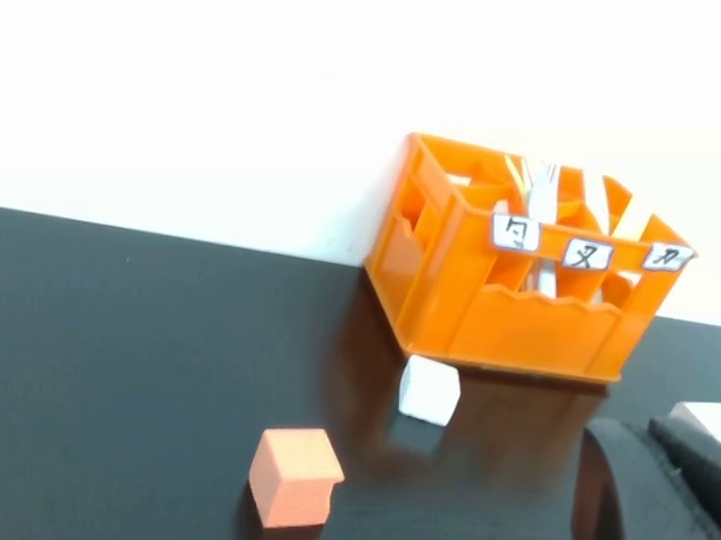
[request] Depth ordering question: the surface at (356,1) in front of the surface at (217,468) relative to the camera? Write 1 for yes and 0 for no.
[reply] 0
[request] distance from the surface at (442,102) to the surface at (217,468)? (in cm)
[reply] ~34.9 cm
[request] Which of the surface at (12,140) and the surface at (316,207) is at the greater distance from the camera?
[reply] The farther one is the surface at (316,207).
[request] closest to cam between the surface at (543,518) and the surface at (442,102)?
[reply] The surface at (543,518), I think.
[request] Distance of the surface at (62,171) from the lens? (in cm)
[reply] 59.8 cm.
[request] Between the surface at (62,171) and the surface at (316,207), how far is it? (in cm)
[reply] Close to 20.3 cm.
